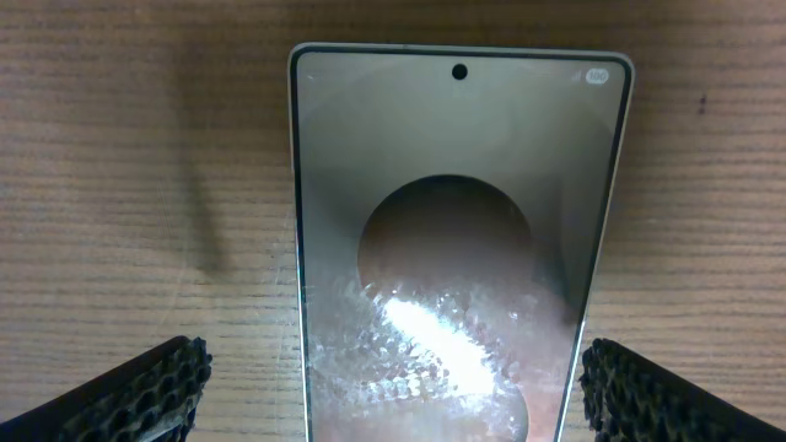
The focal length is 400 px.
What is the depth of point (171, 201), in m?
0.106
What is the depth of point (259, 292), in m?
0.114
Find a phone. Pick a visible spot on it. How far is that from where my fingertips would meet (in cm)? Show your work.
Where the fingertips would meet: pixel (392, 363), depth ~ 9.5 cm
Phone: pixel (457, 140), depth ~ 10.1 cm
Ahead = object depth - fingertip depth = 10.1 - 9.5 = 0.6 cm
Right of the fingertips ~ 1.6 cm
Down from the fingertips ~ -5.4 cm
Straight-line distance = sqrt(ahead**2 + right**2 + down**2) = sqrt(0.6**2 + 1.6**2 + (-5.4)**2) = 5.7 cm
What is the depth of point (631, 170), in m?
0.104
